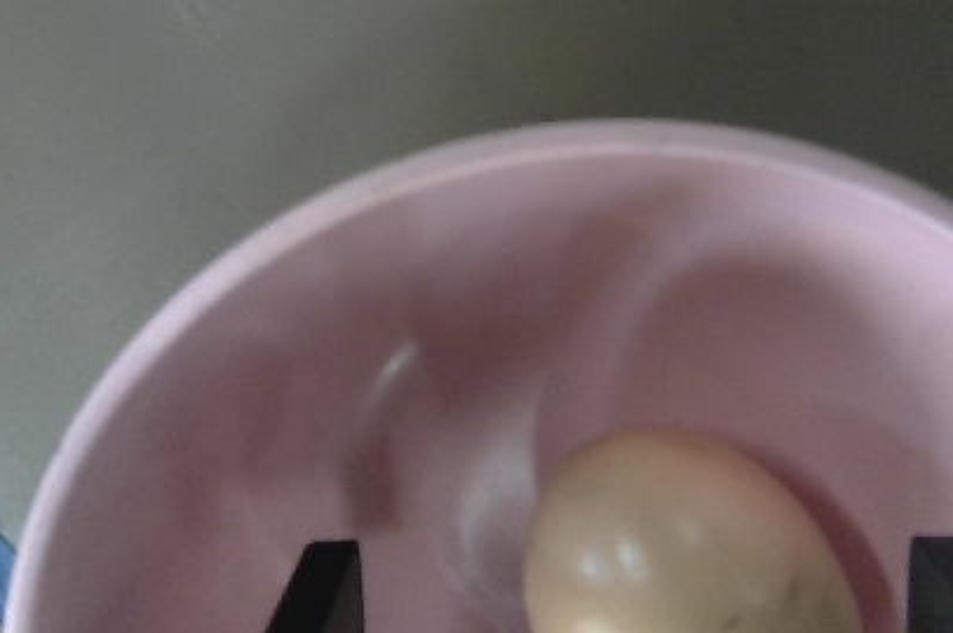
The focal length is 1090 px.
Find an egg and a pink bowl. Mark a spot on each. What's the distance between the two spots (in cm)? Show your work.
Egg: pixel (688, 596), depth ≈ 13.6 cm
Pink bowl: pixel (381, 373), depth ≈ 17.3 cm
Gap across the image ≈ 4.9 cm
Depth gap = 17.3 − 13.6 = 3.7 cm
Straight-line distance = √(gap across the image² + depth gap²) = √(4.9² + 3.7²) = 6.1 cm
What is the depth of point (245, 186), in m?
0.16
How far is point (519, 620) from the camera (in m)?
0.18
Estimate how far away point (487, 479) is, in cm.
17.9
